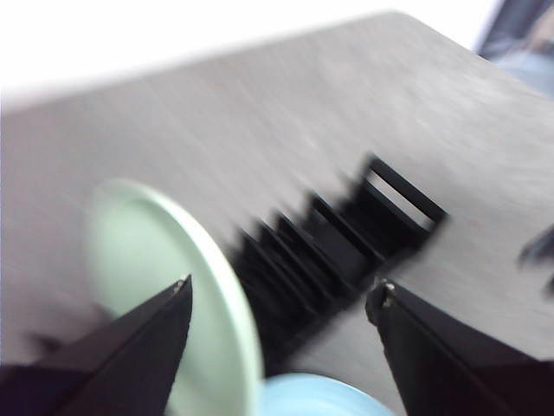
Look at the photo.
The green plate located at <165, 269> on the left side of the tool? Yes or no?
yes
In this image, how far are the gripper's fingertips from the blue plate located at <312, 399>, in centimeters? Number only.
28.8
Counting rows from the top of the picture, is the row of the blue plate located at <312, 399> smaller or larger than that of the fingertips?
larger
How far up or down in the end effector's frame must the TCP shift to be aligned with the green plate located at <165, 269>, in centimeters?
down: 8.6
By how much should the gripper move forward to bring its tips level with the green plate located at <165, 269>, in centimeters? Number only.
16.5
